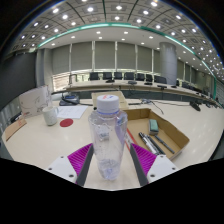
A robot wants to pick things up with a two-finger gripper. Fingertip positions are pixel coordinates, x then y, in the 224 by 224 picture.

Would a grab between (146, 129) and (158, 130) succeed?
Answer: Yes

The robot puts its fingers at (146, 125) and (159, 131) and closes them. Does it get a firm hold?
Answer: Yes

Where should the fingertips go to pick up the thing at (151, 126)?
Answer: [[144, 129], [159, 128]]

